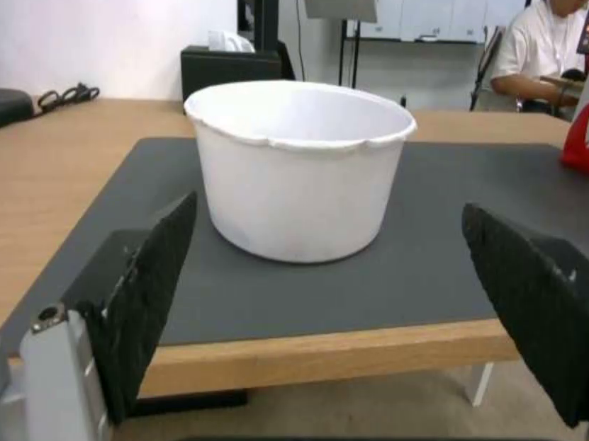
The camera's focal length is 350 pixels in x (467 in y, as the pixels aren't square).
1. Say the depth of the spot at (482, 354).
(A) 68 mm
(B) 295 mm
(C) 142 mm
(B) 295 mm
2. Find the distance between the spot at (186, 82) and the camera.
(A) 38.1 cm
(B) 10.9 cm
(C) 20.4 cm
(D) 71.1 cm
(D) 71.1 cm
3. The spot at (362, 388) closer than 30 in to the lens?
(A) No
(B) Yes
(A) No
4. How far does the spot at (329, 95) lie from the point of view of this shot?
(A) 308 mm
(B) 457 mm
(B) 457 mm
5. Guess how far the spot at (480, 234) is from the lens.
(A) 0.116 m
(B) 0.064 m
(A) 0.116 m
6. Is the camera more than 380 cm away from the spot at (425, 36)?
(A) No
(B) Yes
(A) No
